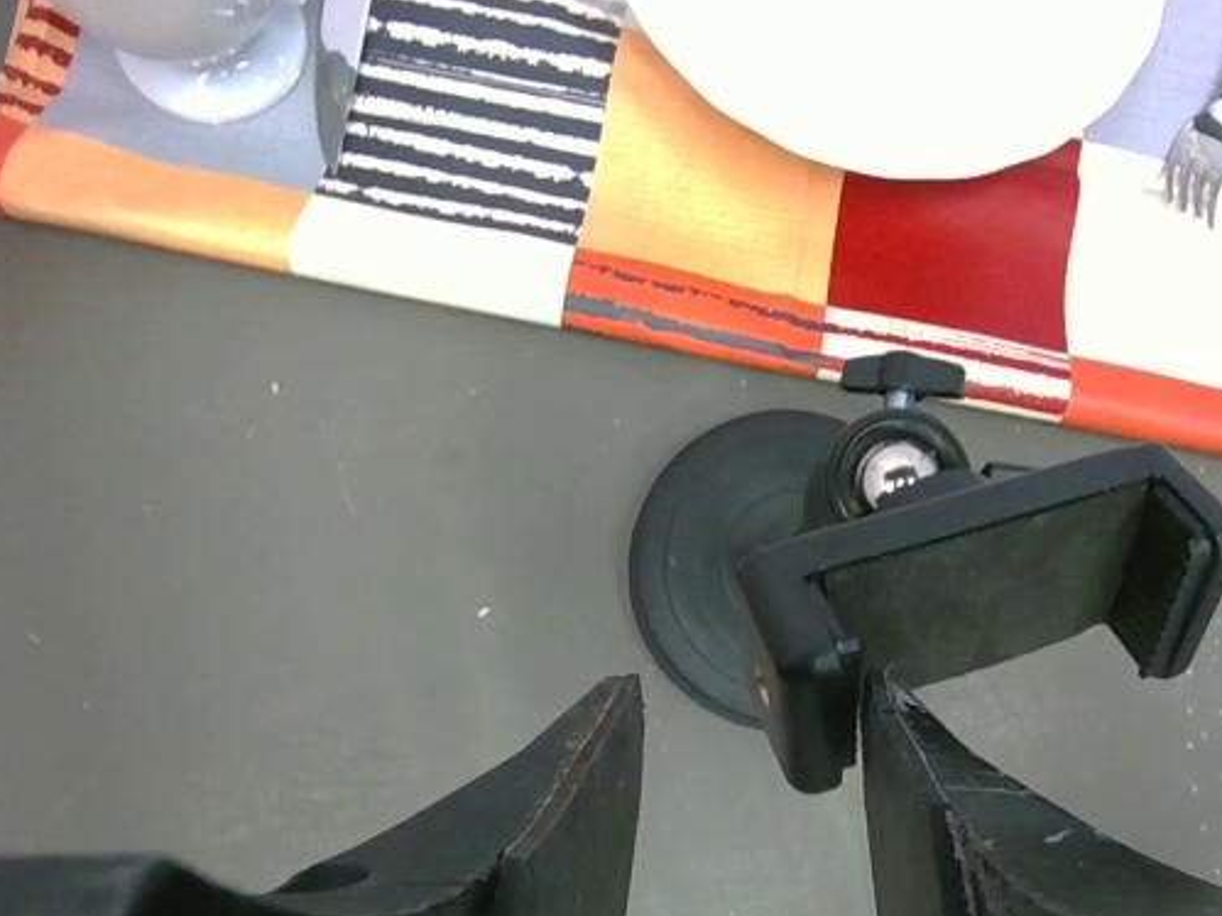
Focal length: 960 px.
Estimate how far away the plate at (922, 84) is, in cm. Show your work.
True size: about 15.7 cm
Edge pixels: (689, 83), (1127, 83)
Size in pixels = 1127 - 689 = 438 px
Distance from the camera = focal length * true size / size in pixels = 960 * 15.7 / 438 = 34.4 cm
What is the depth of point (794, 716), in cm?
13.7
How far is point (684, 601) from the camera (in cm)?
32.1
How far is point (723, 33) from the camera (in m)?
0.333
